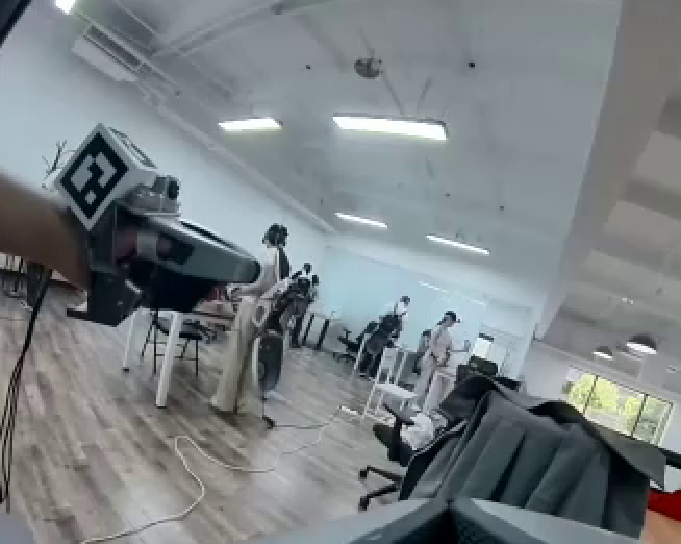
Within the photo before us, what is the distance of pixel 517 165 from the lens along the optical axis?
143.88 inches

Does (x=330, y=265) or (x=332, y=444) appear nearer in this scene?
(x=332, y=444)

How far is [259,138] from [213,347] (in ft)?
12.325

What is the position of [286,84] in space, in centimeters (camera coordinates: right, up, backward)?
(-82.5, 246.5, -423.9)

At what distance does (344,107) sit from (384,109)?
57.8 centimetres

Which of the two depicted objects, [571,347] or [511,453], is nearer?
[511,453]

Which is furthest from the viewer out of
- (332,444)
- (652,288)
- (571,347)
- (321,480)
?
(571,347)

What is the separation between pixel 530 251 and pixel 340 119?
4.327m

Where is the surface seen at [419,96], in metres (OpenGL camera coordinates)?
(0.764, 2.018, -3.438)

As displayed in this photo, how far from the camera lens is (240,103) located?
516.9cm

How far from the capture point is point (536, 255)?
207.60 inches

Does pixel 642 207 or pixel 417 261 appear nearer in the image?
pixel 642 207

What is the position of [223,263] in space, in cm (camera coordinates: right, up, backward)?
(-11.2, 1.0, -32.0)

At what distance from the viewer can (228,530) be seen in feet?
3.983

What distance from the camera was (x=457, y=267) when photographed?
6.057m

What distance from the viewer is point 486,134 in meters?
3.444

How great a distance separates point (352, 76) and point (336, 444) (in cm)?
387.1

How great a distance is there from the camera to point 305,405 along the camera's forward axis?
10.694 feet

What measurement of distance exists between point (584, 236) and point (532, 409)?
1820 mm

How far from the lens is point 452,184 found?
4.911 metres

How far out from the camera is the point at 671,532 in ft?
1.524

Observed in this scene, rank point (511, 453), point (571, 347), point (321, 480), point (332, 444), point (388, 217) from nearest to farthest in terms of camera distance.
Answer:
point (511, 453), point (321, 480), point (332, 444), point (571, 347), point (388, 217)

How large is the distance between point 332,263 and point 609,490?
6.974 metres
